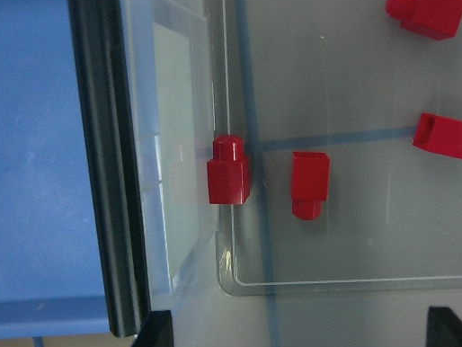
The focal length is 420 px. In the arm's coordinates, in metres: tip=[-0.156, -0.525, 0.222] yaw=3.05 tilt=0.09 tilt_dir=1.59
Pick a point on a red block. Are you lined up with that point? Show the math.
Red block: pixel (429, 11)
Going straight down, the gripper lands at: (275, 179)
Gap right in the image ≈ 0.121 m
Gap up in the image ≈ 0.145 m
Image right, in the arm's axes = (cos(yaw), sin(yaw)) = (cos(3.05), sin(3.05)) = (-0.996, 0.091)
Image up, in the arm's axes = (-sin(yaw), cos(yaw)) = (-0.091, -0.996)
Move = gap right × image right + gap up × image up = 0.121 × (-0.996, 0.091) + 0.145 × (-0.091, -0.996) = (-0.134, -0.133) m
Target = tip + move = (-0.156, -0.525) + (-0.134, -0.133) = (-0.290, -0.658) m
Length of the move = √((-0.134)² + (-0.133)²) = 0.189 m
Lined up (within 0.02 m)? 0.189 ≥ 0.02, so no
